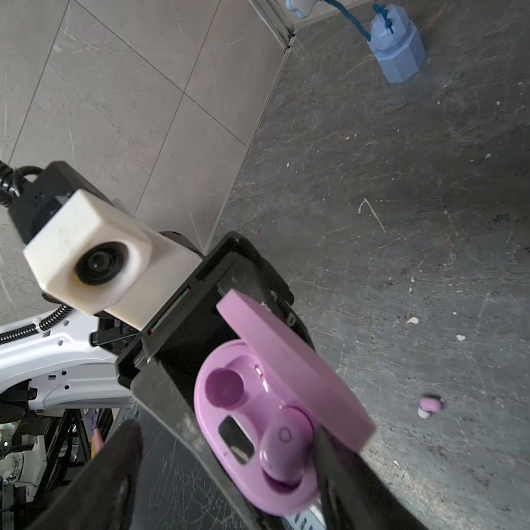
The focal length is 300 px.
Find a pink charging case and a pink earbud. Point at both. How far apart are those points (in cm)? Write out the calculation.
Pink charging case: pixel (269, 391), depth: about 11.1 cm
Pink earbud: pixel (287, 437), depth: about 9.7 cm
Difference across the image: about 0.9 cm
Depth difference = 11.1 - 9.7 = 1.4 cm
Straight-line distance = sqrt(difference across the image^2 + depth difference^2) = sqrt(0.9^2 + 1.4^2) = 1.7 cm
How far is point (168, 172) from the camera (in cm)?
73.0
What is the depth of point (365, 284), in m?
0.45
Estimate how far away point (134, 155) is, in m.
0.67
